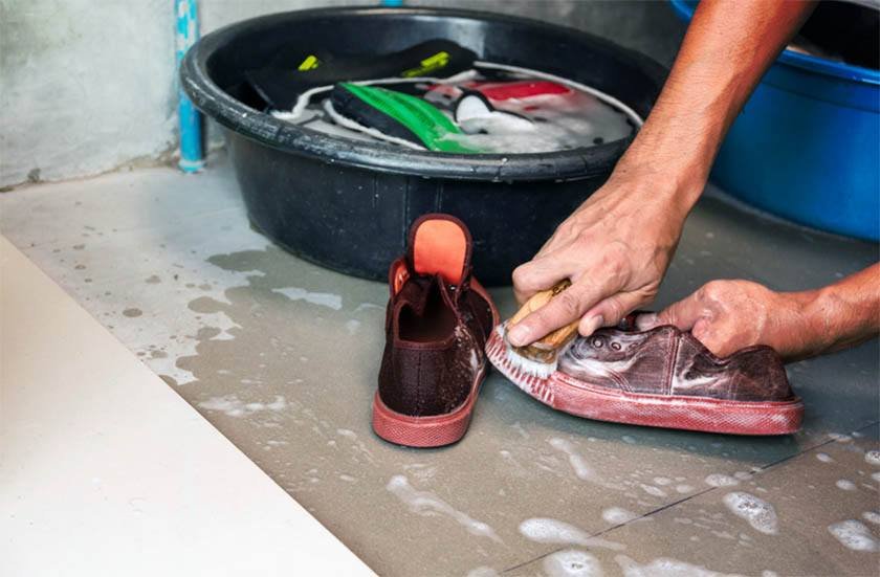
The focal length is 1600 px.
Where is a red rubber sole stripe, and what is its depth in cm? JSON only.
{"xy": [646, 403], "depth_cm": 138.4}
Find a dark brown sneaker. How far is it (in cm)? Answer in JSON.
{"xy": [666, 383], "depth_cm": 138.2}
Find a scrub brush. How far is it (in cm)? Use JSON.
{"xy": [534, 352], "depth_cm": 136.8}
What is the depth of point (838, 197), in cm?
178.2
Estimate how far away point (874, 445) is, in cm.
142.0
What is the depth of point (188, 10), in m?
1.725
